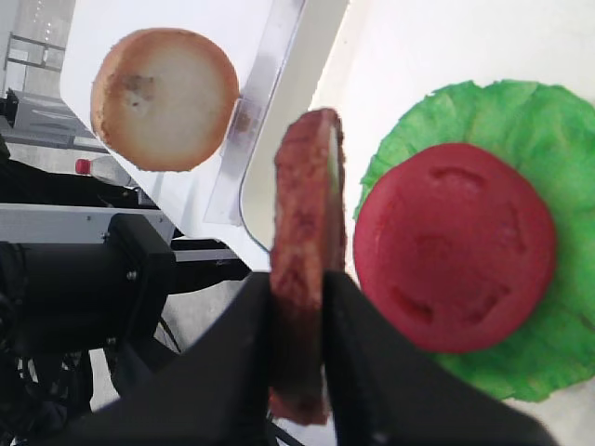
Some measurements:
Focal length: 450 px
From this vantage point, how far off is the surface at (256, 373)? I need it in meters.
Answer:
0.084 m.
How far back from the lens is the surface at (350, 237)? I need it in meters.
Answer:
0.257 m.
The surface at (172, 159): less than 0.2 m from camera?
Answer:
No.
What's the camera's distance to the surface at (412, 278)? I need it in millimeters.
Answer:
185 mm.
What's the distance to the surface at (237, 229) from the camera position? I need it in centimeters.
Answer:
33.1 cm.
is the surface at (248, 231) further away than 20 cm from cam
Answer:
Yes.
